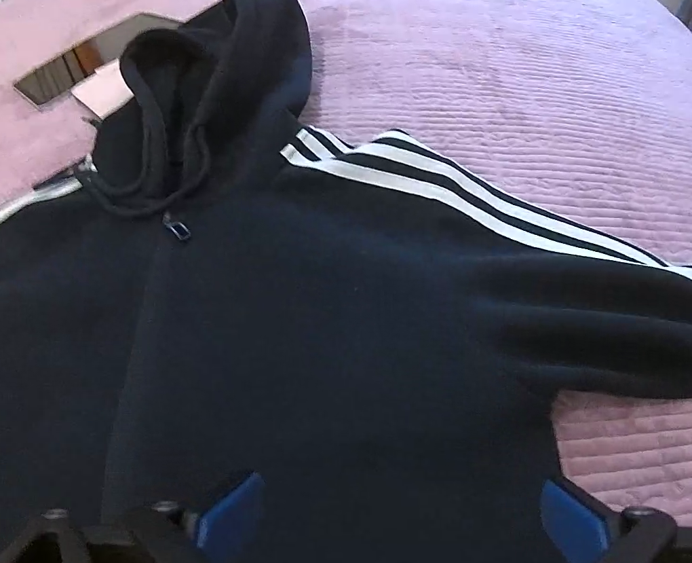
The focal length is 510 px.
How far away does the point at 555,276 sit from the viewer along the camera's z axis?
29.1 cm

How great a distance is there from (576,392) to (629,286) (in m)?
0.081

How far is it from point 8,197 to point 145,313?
0.251m

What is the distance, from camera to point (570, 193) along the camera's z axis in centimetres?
37.2

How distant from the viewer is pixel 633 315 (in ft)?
0.883

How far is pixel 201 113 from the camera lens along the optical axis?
1.275 ft

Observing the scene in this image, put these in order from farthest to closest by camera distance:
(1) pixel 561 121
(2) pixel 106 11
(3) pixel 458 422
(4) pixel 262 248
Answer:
(2) pixel 106 11
(1) pixel 561 121
(4) pixel 262 248
(3) pixel 458 422

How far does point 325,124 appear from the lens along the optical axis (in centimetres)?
43.1

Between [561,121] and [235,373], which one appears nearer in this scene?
[235,373]

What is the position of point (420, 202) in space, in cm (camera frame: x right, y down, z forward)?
(5.0, -5.5, 34.0)

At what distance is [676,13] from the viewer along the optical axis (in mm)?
1522

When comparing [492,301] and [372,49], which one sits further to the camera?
[372,49]

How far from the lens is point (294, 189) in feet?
1.172

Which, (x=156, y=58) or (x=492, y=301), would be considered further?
(x=156, y=58)

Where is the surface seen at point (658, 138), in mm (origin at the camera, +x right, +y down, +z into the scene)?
(315, -162, 439)

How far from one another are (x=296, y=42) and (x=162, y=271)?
0.289m

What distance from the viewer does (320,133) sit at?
391 mm

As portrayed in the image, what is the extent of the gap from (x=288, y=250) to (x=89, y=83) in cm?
40.8

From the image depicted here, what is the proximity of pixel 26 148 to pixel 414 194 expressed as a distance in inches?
16.68

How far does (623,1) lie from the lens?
789mm

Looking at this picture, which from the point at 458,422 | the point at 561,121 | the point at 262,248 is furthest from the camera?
the point at 561,121

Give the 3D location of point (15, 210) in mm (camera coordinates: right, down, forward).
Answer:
(-292, -73, 374)

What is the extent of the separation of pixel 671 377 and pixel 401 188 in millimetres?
217
